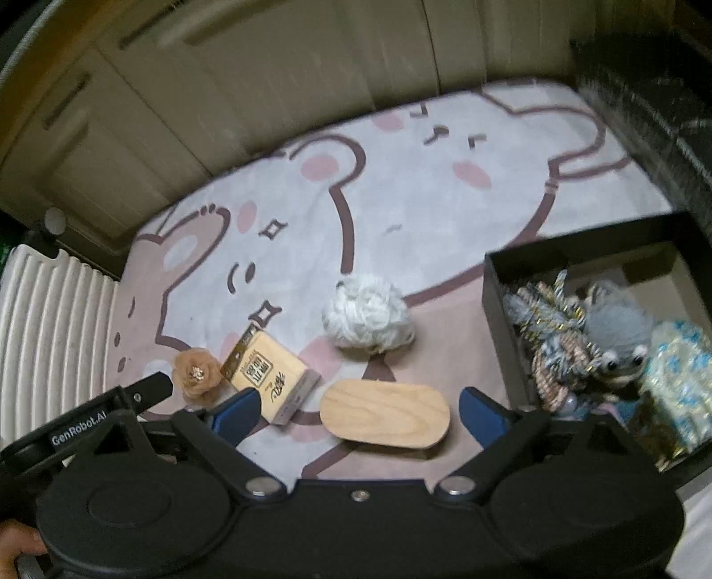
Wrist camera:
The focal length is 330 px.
[INFO] real distance the surface at (422, 559) to the surface at (358, 569) (centimetres): 1.0
[INFO] the surface at (229, 540) distance from lens (centimetres): 4.3
[INFO] measured depth of the surface at (301, 395) (centimetres): 30.2
